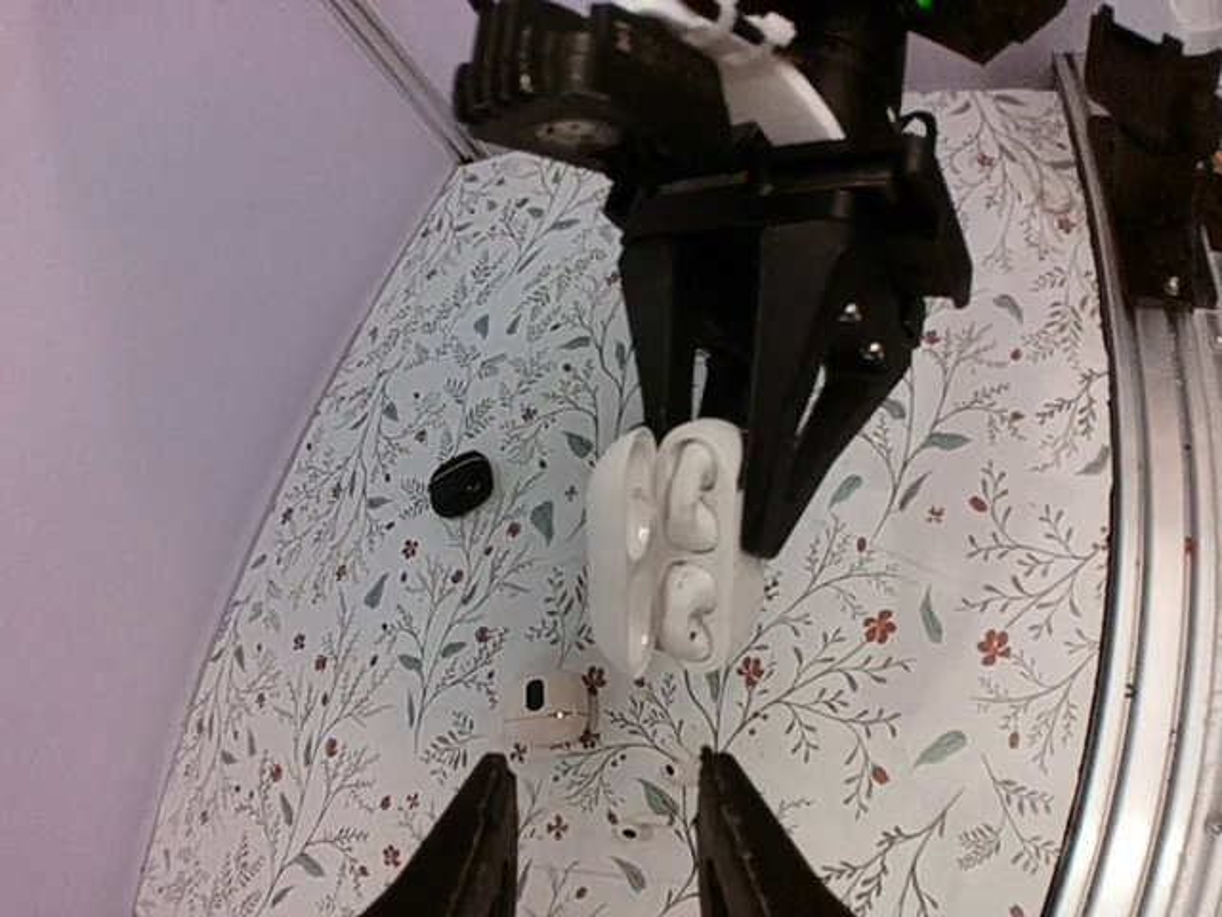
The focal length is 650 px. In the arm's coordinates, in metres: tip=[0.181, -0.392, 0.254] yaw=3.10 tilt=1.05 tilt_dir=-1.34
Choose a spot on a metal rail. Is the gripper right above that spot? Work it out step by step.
Metal rail: pixel (1146, 575)
Where the gripper would land: (821, 785)
Error right in the image ≈ 0.190 m
Error up in the image ≈ 0.070 m
Image right, in the arm's axes = (cos(yaw), sin(yaw)) = (cos(3.10), sin(3.10)) = (-0.999, 0.042)
Image up, in the arm's axes = (-sin(yaw), cos(yaw)) = (-0.042, -0.999)
Move = error right · image right + error up · image up = 0.190 · (-0.999, 0.042) + 0.070 · (-0.042, -0.999) = (-0.193, -0.062) m
Target = tip + move = (0.181, -0.392) + (-0.193, -0.062) = (-0.012, -0.454) m
Length of the move = √((-0.193)² + (-0.062)²) = 0.203 m
Lined up (within 0.02 m)? 0.203 ≥ 0.02, so no
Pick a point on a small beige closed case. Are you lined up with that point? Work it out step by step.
Small beige closed case: pixel (548, 709)
Where the gripper would land: (821, 785)
Error right in the image ≈ -0.146 m
Error up in the image ≈ 0.052 m
Image right, in the arm's axes = (cos(yaw), sin(yaw)) = (cos(3.10), sin(3.10)) = (-0.999, 0.042)
Image up, in the arm's axes = (-sin(yaw), cos(yaw)) = (-0.042, -0.999)
Move = error right · image right + error up · image up = -0.146 · (-0.999, 0.042) + 0.052 · (-0.042, -0.999) = (0.144, -0.058) m
Target = tip + move = (0.181, -0.392) + (0.144, -0.058) = (0.325, -0.450) m
Length of the move = √(0.144² + (-0.058)²) = 0.155 m
Lined up (within 0.02 m)? 0.155 ≥ 0.02, so no
